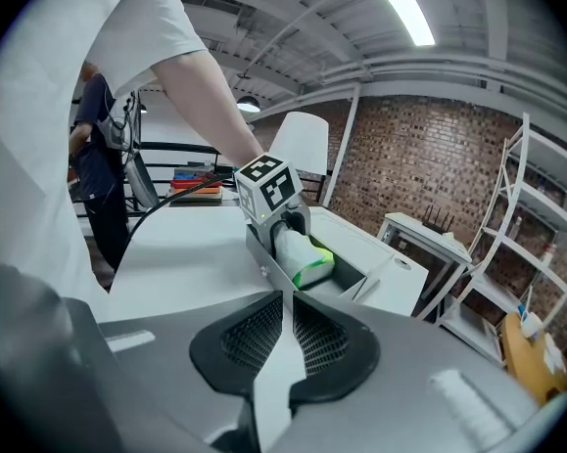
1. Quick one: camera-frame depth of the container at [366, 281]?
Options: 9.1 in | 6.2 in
9.1 in
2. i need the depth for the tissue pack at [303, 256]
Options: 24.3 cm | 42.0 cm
24.3 cm
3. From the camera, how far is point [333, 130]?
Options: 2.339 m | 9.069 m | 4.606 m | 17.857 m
2.339 m
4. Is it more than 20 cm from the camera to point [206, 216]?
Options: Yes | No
Yes
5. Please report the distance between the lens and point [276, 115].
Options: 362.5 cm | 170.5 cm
362.5 cm
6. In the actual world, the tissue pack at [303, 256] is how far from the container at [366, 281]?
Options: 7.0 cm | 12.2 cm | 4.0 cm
12.2 cm
